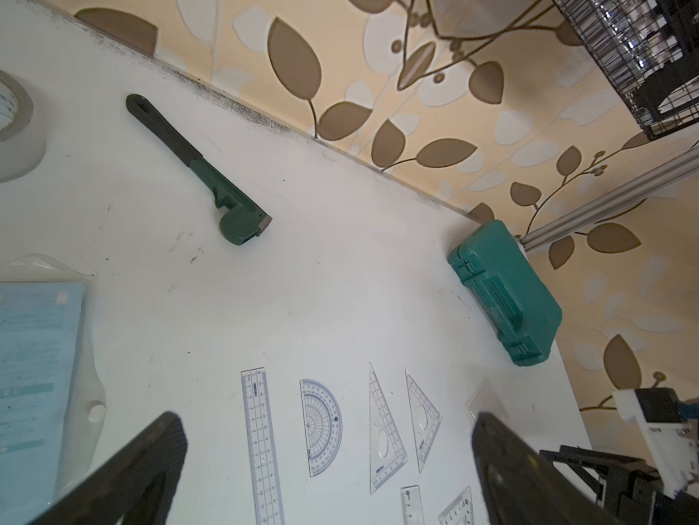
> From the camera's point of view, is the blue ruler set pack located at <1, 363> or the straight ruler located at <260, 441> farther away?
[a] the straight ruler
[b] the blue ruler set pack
[a]
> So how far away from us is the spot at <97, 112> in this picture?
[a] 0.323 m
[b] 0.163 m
[a]
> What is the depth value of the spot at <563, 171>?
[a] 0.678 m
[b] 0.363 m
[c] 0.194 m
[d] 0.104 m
[a]
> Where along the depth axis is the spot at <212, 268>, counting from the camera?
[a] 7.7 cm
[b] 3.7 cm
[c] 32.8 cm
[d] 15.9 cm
[c]
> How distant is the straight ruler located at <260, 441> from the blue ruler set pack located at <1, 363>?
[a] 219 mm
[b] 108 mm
[a]
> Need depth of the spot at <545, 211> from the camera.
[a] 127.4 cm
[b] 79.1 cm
[b]
